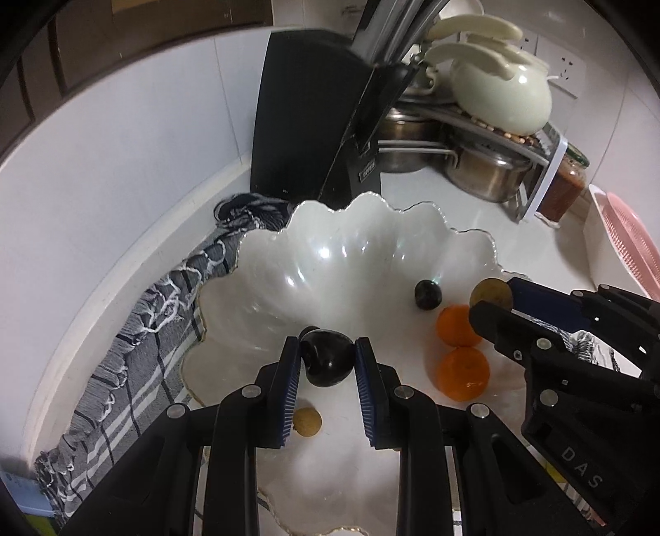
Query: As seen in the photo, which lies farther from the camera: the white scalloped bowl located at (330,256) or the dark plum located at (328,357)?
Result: white scalloped bowl
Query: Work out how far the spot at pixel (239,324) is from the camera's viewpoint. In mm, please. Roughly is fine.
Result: 195
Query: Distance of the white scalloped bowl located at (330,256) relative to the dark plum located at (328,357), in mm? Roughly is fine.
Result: 140
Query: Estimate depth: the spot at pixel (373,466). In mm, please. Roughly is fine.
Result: 154
